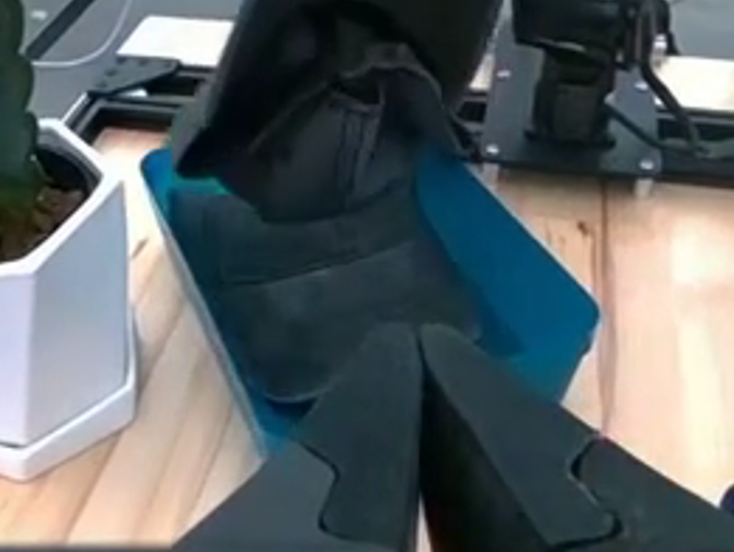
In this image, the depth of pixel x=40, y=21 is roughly 264 centimeters.
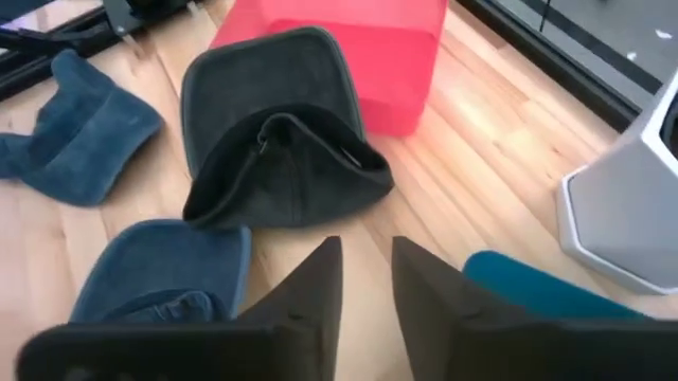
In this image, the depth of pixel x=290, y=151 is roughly 37 centimeters.
